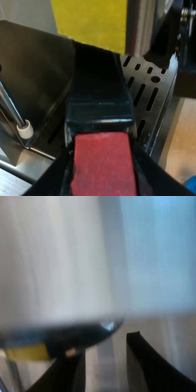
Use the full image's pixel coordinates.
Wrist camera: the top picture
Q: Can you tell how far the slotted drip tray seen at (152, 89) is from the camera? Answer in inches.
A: about 11.5 inches
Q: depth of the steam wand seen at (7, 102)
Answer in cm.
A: about 18.9 centimetres
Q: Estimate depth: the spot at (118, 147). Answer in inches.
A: about 3.4 inches
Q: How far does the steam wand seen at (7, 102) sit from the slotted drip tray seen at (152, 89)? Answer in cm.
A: about 16.9 centimetres
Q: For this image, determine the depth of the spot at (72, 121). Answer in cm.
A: about 8.5 centimetres
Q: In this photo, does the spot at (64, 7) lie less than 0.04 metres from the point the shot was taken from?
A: no
